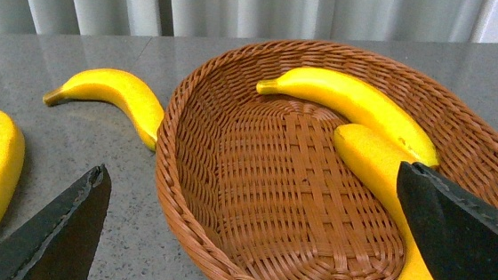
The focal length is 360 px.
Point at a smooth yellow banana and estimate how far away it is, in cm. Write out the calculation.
Location: (334, 89)
Edges: (283, 74), (428, 137)
Apparent span = √((428 − 283)² + (137 − 74)²) = 158 px
Real span ≈ 15.3 cm
Depth = focal length × real span / apparent span = 360 × 15.3 / 158 = 34.9 cm
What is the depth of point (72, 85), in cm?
42.1
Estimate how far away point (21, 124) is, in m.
0.389
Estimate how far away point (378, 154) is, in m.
0.272
